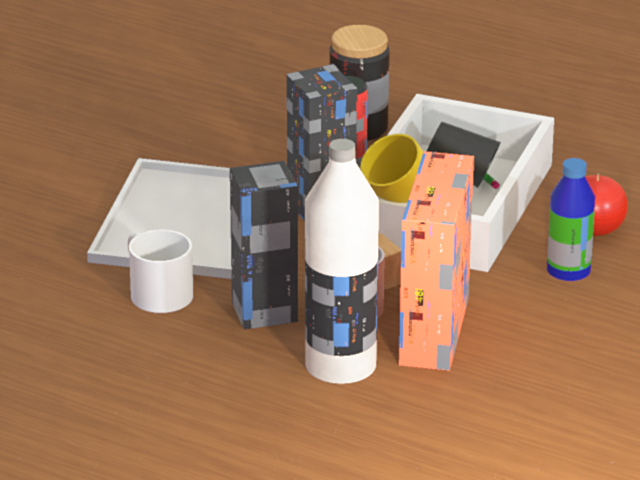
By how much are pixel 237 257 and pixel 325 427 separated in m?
0.280

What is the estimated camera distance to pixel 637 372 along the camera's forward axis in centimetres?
336.2

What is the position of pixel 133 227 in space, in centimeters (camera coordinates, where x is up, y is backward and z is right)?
(1.7, -364.9, -25.0)

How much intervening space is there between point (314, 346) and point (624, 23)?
107.3cm

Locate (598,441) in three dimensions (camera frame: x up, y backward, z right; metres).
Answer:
(-0.240, -3.238, 0.331)

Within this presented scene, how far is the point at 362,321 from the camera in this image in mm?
3303

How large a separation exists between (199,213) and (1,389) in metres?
0.473

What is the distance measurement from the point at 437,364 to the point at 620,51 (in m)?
0.906

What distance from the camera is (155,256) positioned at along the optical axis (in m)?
3.521

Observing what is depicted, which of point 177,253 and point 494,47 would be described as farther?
point 494,47

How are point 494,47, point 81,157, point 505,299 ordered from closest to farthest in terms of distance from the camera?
1. point 505,299
2. point 81,157
3. point 494,47

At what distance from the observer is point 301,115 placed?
11.791ft

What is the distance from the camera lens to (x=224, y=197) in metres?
3.717

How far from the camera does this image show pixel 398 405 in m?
3.301

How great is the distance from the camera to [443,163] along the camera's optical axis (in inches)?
133.03

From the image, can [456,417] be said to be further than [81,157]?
No

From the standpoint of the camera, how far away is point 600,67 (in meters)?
4.050
